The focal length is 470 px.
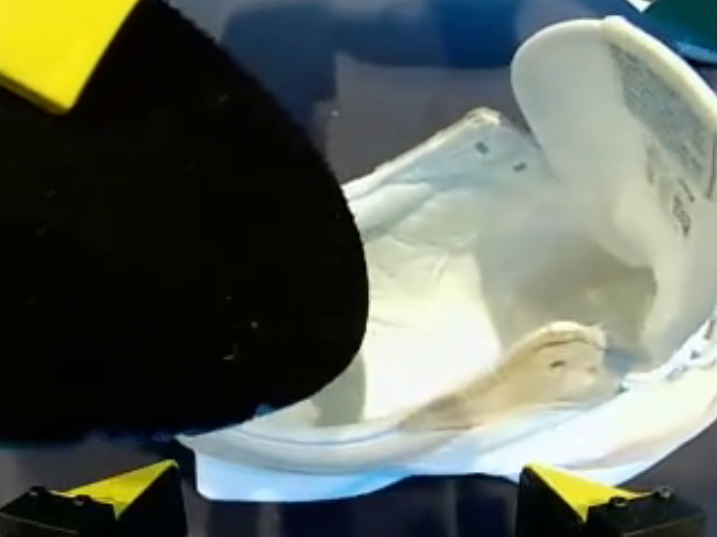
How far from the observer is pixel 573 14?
16.63 inches

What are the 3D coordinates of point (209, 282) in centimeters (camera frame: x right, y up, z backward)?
(-2.1, -0.2, -6.5)

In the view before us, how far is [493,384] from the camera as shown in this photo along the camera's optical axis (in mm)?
100

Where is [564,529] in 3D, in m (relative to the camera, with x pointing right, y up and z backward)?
(0.045, -0.055, -0.082)

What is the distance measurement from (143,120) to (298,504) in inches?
6.51

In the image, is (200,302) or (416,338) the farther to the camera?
(416,338)

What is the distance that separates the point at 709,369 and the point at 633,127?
0.116 meters

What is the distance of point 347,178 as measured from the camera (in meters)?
0.275

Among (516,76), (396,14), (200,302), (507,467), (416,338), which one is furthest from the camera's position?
(396,14)

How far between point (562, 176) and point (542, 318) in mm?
67

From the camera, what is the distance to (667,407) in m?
0.143

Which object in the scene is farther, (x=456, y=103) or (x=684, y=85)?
(x=456, y=103)

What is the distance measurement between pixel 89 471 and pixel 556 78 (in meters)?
0.238

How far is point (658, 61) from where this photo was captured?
69mm

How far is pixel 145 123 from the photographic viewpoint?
63 millimetres

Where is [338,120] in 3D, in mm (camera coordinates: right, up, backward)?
(-13, 100, -306)

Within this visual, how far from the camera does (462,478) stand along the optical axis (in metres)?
0.182

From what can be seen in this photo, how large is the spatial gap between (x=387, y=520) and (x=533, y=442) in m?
0.076

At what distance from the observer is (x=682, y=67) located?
2.52 inches

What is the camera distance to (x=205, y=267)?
0.065 meters

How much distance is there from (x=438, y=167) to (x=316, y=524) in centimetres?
14.6

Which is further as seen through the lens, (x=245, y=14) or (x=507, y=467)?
(x=245, y=14)

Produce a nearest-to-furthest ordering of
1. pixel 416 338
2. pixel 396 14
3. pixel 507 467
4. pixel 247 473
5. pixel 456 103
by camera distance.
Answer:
pixel 507 467 → pixel 247 473 → pixel 416 338 → pixel 456 103 → pixel 396 14
